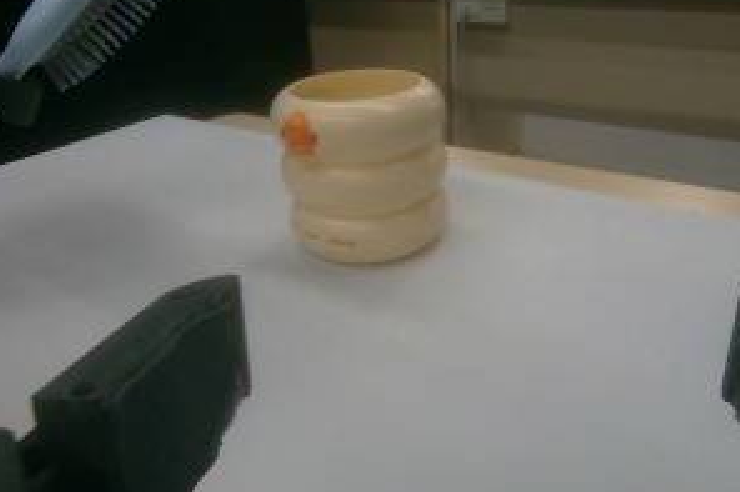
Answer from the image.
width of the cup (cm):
9.6
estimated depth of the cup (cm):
30.1
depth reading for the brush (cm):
29.2
